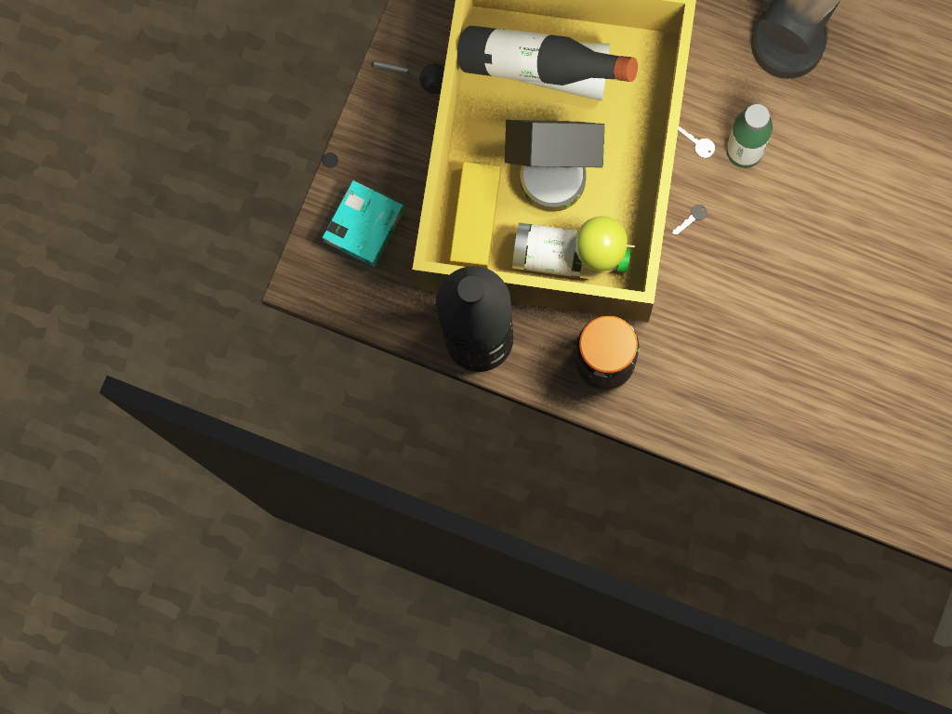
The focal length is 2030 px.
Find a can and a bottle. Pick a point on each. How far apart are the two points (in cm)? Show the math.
Can: pixel (552, 186), depth ≈ 259.8 cm
Bottle: pixel (554, 252), depth ≈ 256.0 cm
Offset in the image plane ≈ 8.7 cm
Depth offset = 259.8 − 256.0 = 3.8 cm
Straight-line distance = √(offset in the image plane² + depth offset²) = √(8.7² + 3.8²) = 9.5 cm
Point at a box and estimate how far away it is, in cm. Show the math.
Position in the image: (554, 143)
Opposite edges: (505, 142), (603, 145)
Size in pixels = √((603 − 505)² + (145 − 142)²) = 98 px
Real size ≈ 12.5 cm
Depth = focal length × real size / size in pixels = 2030 × 12.5 / 98 = 258.9 cm
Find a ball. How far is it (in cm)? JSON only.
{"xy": [432, 78], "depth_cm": 262.7}
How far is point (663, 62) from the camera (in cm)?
265.8
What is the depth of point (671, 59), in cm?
265.8
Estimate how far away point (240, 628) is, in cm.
340.0
